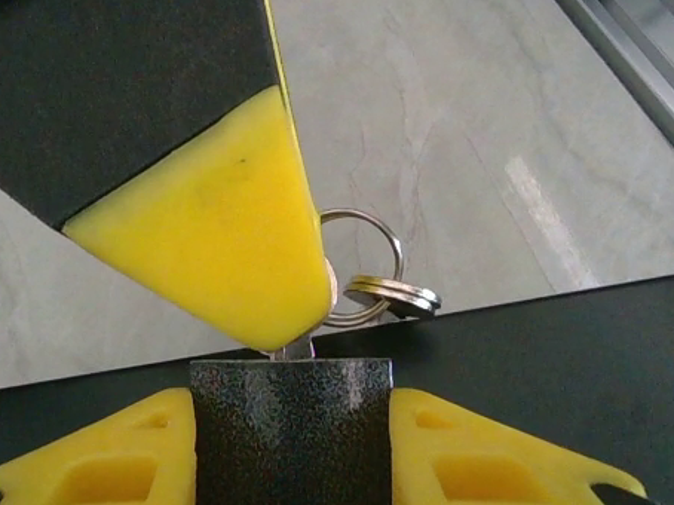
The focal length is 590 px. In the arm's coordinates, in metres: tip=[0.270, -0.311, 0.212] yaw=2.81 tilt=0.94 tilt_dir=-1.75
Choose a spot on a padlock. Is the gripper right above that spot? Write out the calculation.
Padlock: at (290, 477)
Spot straight below the gripper: (294, 424)
Gap right in the image ≈ 0.001 m
Gap up in the image ≈ -0.008 m
Image right, in the arm's axes = (cos(yaw), sin(yaw)) = (cos(2.81), sin(2.81)) = (-0.946, 0.326)
Image up, in the arm's axes = (-sin(yaw), cos(yaw)) = (-0.326, -0.946)
Move = gap right * image right + gap up * image up = 0.001 * (-0.946, 0.326) + (-0.008) * (-0.326, -0.946) = (0.002, 0.008) m
Target = tip + move = (0.270, -0.311) + (0.002, 0.008) = (0.272, -0.303) m
Distance to move = sqrt(0.002^2 + 0.008^2) = 0.008 m
Lined up (within 0.02 m)? 0.008 < 0.02, so yes
